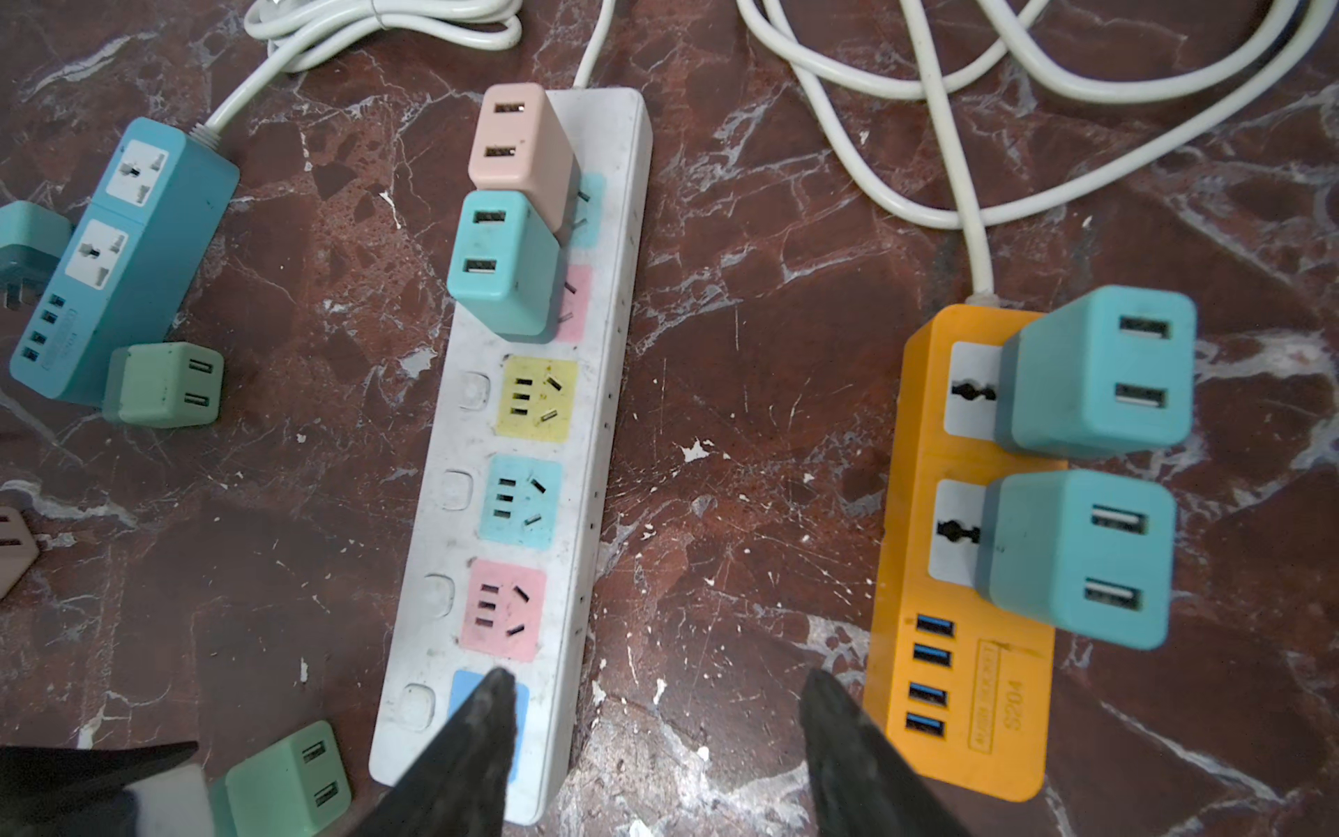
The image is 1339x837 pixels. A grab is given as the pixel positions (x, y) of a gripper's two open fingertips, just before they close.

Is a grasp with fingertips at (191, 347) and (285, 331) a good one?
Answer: No

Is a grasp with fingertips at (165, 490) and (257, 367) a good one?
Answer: No

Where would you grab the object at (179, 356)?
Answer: [[137, 448], [231, 334]]

